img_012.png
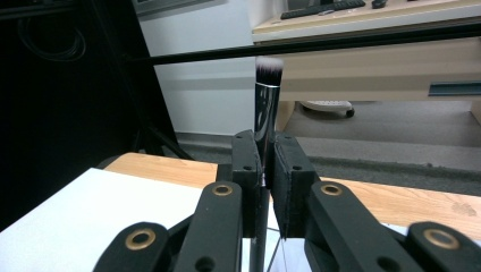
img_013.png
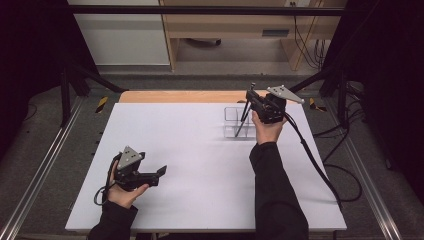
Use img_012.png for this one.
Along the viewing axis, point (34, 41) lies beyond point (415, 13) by 0.2 m.
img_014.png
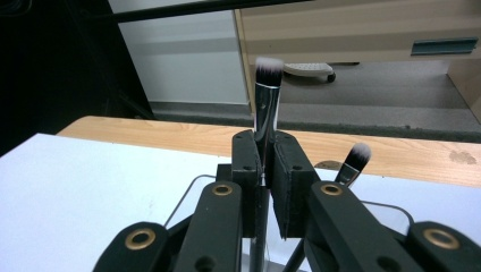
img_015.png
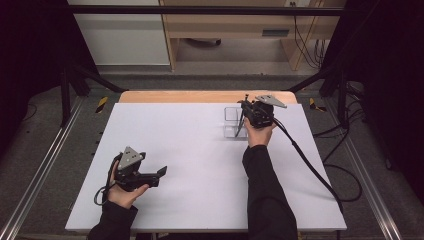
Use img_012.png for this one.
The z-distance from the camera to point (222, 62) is 1.4 m.
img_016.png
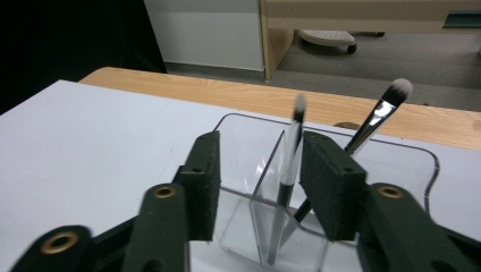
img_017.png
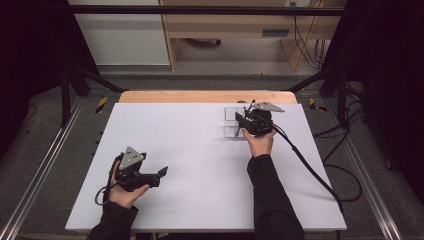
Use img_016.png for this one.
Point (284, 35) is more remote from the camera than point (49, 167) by 1.3 m.
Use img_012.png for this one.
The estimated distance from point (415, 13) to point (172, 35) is 1.2 m.
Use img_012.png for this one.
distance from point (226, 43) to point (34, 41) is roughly 0.9 m
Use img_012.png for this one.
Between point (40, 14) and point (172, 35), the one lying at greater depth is point (172, 35).
